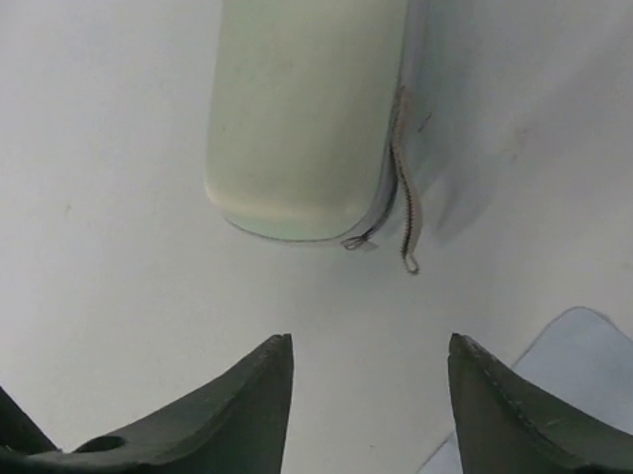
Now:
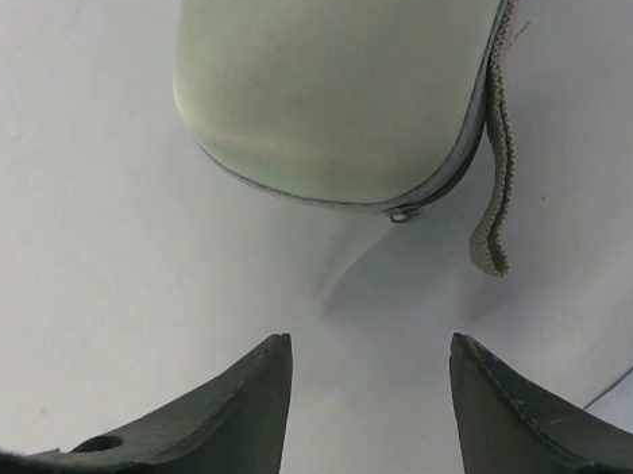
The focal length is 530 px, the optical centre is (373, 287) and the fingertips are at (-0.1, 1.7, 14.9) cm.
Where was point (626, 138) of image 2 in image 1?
[506, 178]
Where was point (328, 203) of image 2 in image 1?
[304, 242]
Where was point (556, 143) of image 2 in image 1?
[456, 187]
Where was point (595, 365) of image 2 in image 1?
[510, 336]
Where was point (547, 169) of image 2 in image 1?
[451, 205]
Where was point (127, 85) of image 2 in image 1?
[178, 189]
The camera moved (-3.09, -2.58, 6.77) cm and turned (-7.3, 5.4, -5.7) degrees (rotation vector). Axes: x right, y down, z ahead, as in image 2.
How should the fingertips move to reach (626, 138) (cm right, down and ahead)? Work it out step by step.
Match in image 1: (506, 178)
Lens distortion: small
Corrected for the turn = (506, 178) rotated by (7.3, -5.4, 5.7) degrees = (471, 120)
Parallax in x = 471 - 626 = -155 px
Pixels from centre = 471 - 373 = 98 px
Depth = (focal length * move right - pixels from centre * move ahead) / parallax = (530 * (-3.09) - 98 * 6.77) / (-155) = (-1637.7 - 663.46) / (-155) = -2301.16 / (-155) = 14.8 cm
Right of the camera = (x - centre x) * depth / focal length = (626 - 373) * 14.8 / 530 = 7.1 cm
Down from the camera = (y - centre y) * depth / focal length = (138 - 287) * 14.8 / 530 = -4.2 cm
Offset = (right, down, depth) - fingertips = (7.1, -4.2, 14.8) - (-0.1, 1.7, 14.9) = (7.2, -5.9, -0.1) cm
Between the fingers? no
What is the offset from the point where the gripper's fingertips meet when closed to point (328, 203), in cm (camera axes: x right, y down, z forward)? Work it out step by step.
Match in image 1: (304, 242)
Lens distortion: small
Corrected for the turn = (304, 242) rotated by (7.3, -5.4, 5.7) degrees = (259, 162)
Parallax in x = 259 - 328 = -69 px
Pixels from centre = 259 - 373 = -114 px
Depth = (focal length * move right - pixels from centre * move ahead) / parallax = (530 * (-3.09) - (-114) * 6.77) / (-69) = (-1637.7 - (-771.78)) / (-69) = -865.92 / (-69) = 12.5 cm
Right of the camera = (x - centre x) * depth / focal length = (328 - 373) * 12.5 / 530 = -1.1 cm
Down from the camera = (y - centre y) * depth / focal length = (203 - 287) * 12.5 / 530 = -2.0 cm
Offset = (right, down, depth) - fingertips = (-1.1, -2.0, 12.5) - (-0.1, 1.7, 14.9) = (-1.0, -3.7, -2.4) cm
Between the fingers? no
